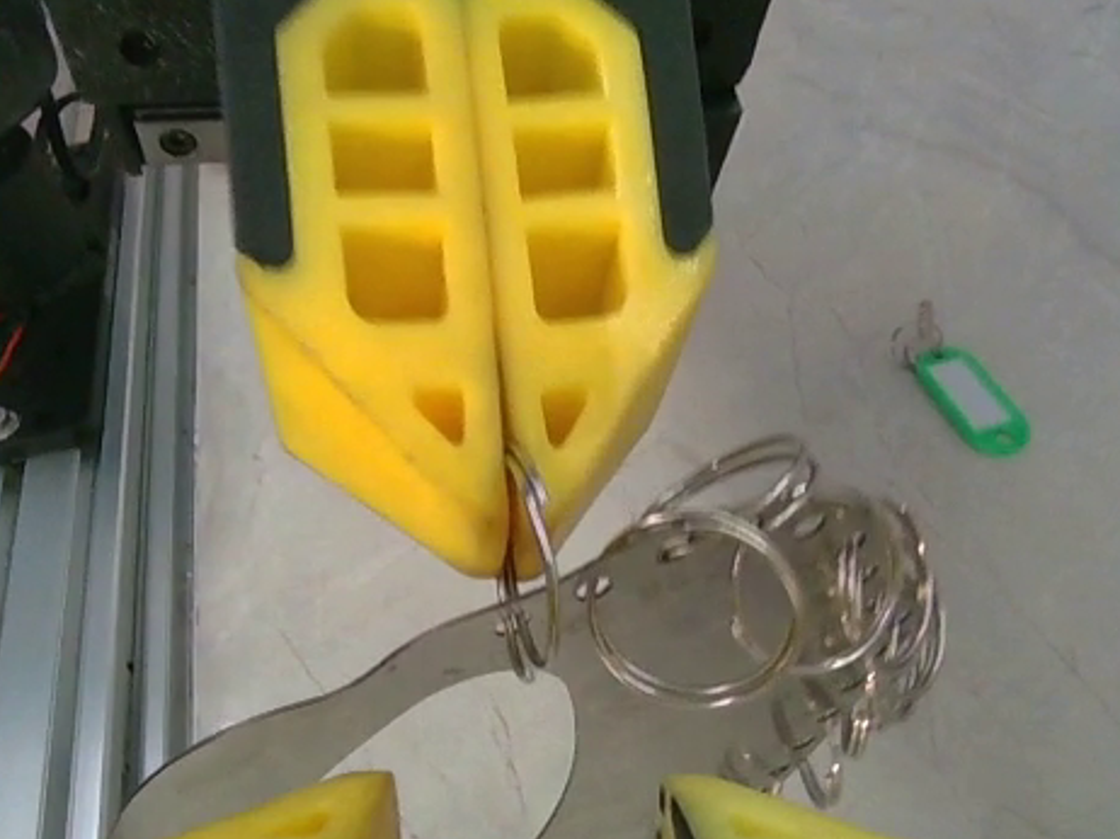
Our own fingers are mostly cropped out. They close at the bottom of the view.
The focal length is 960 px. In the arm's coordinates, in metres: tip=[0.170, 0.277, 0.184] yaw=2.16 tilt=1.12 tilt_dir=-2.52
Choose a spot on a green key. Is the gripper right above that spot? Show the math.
Green key: pixel (963, 401)
Where the gripper would land: below the image
Gap right in the image: about 0.140 m
Gap up in the image: about 0.188 m
Image right, in the arm's axes = (cos(yaw), sin(yaw)) = (cos(2.16), sin(2.16)) = (-0.556, 0.831)
Image up, in the arm's axes = (-sin(yaw), cos(yaw)) = (-0.831, -0.556)
Move = gap right * image right + gap up * image up = 0.140 * (-0.556, 0.831) + 0.188 * (-0.831, -0.556) = (-0.234, 0.012) m
Target = tip + move = (0.170, 0.277) + (-0.234, 0.012) = (-0.064, 0.289) m
Length of the move = sqrt((-0.234)^2 + 0.012^2) = 0.234 m
Lined up (within 0.02 m)? 0.234 >= 0.02, so no
